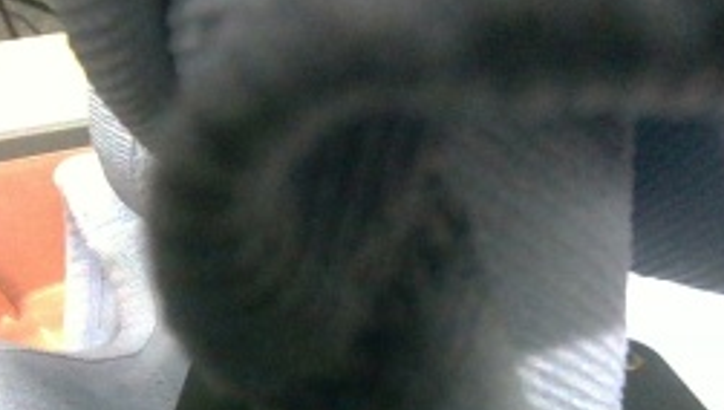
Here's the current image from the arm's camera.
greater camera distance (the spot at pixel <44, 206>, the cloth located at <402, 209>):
spot at pixel <44, 206>
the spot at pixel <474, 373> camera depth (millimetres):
56
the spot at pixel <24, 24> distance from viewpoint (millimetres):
1283
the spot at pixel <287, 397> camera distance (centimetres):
6.0
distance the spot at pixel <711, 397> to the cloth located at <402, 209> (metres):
0.292
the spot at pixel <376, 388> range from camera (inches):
2.2
